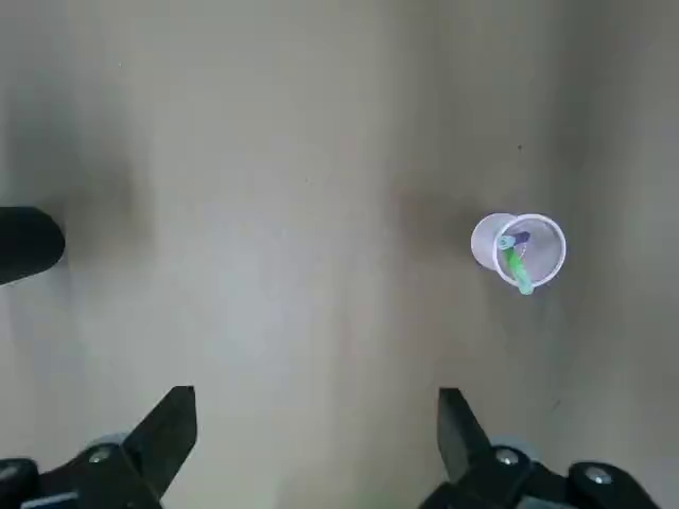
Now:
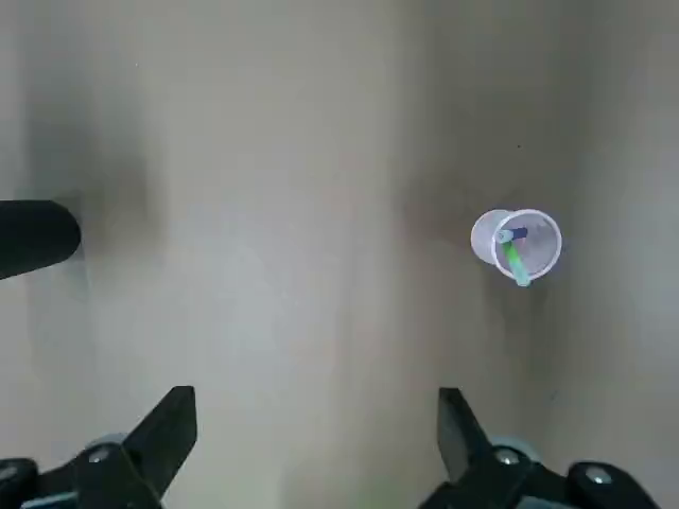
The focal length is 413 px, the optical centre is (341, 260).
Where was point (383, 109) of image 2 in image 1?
[379, 109]
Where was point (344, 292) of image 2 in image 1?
[339, 299]
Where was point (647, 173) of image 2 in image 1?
[654, 174]
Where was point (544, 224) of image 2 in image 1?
[547, 228]
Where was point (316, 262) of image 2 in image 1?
[310, 268]
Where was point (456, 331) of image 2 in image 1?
[456, 339]
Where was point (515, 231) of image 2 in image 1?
[517, 236]
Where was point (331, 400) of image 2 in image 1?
[327, 410]
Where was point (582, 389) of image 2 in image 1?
[587, 398]
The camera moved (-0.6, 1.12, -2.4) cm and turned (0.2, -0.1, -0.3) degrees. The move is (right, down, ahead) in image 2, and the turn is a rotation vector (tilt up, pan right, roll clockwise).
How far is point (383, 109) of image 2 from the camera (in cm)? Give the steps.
Same point in image 1: (379, 109)
Lens distortion: small
Without the rotation = (379, 109) rotated by (-0.2, 0.1, 0.3) degrees = (380, 111)
Parallax in x = 380 − 383 = -3 px, too small to triangulate
Estimated depth ≈ 58.3 cm
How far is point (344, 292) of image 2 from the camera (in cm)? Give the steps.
Same point in image 1: (339, 299)
Lens distortion: small
Without the rotation = (339, 299) rotated by (-0.2, 0.1, 0.3) degrees = (340, 300)
Parallax in y = 300 − 292 = 8 px, too small to triangulate
Estimated depth ≈ 62.9 cm
